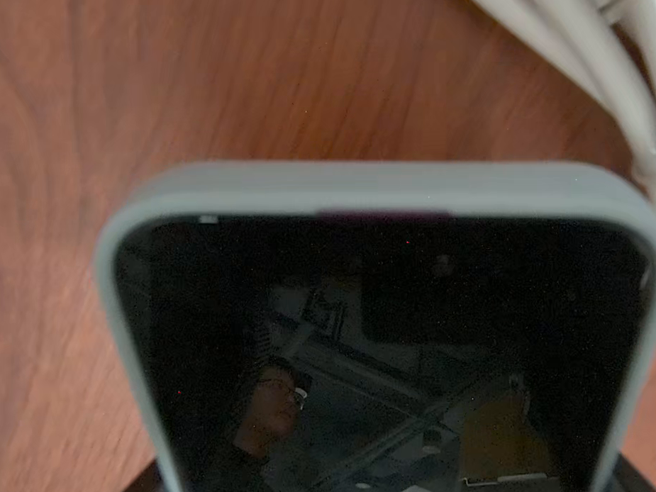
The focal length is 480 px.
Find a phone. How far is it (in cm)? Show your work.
Position in the image: (388, 333)
Edges: (129, 378), (645, 378)
Size in pixels = 645 - 129 = 516 px
True size ~ 7.4 cm
Depth = focal length * true size / size in pixels = 480 * 7.4 / 516 = 6.9 cm
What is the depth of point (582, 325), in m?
0.067
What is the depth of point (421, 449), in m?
0.080
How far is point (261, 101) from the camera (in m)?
0.107
